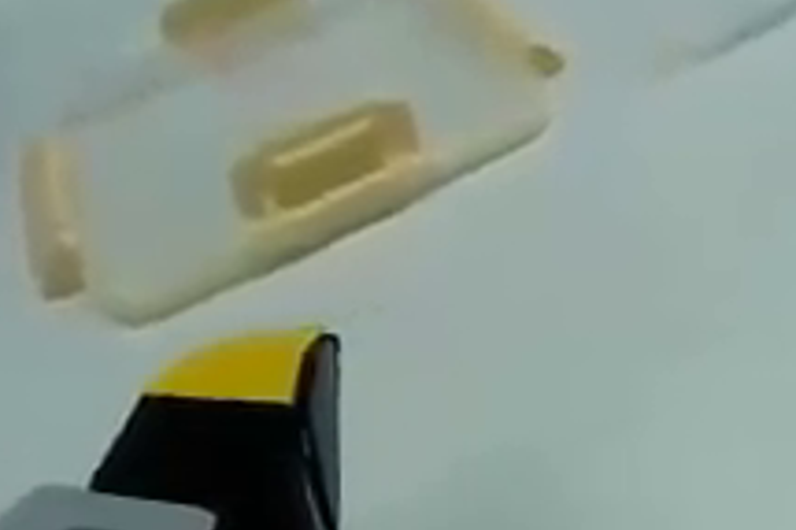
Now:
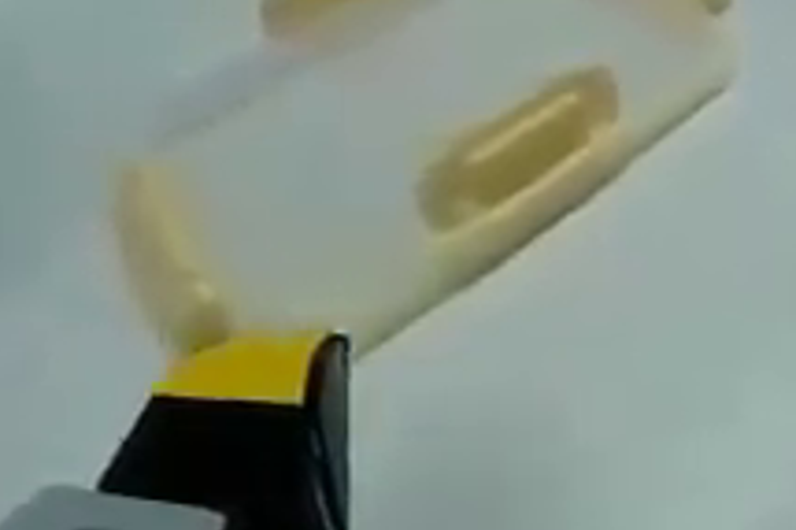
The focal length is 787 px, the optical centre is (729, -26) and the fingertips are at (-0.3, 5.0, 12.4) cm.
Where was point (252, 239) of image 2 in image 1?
[118, 208]
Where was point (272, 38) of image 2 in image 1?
[169, 47]
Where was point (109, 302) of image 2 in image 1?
[7, 241]
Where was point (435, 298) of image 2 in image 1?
[241, 276]
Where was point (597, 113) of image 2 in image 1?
[394, 141]
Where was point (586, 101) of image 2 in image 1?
[381, 129]
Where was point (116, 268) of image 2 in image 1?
[15, 217]
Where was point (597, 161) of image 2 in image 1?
[400, 182]
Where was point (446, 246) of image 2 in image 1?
[255, 233]
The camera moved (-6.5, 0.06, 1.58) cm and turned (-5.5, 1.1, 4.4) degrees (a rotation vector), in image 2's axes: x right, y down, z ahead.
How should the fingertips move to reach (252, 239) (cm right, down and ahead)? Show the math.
In image 1: (118, 208)
Lens distortion: too large to triangulate
Depth by eye ≈ 17.8 cm
Right of the camera ≈ -13.1 cm
Down from the camera ≈ 7.3 cm
From the fingertips = (right, down, depth) - fingertips = (-13.1, 7.3, 17.8) - (-0.3, 5.0, 12.4) = (-12.8, 2.3, 5.4) cm
Between the fingers? no
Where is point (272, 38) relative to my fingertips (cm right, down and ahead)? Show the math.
In image 1: (169, 47)
Lens distortion: too large to triangulate
Depth by eye ≈ 24.3 cm
Right of the camera ≈ -16.1 cm
Down from the camera ≈ 2.3 cm
From the fingertips = (right, down, depth) - fingertips = (-16.1, 2.3, 24.3) - (-0.3, 5.0, 12.4) = (-15.8, -2.7, 11.9) cm
Between the fingers? no
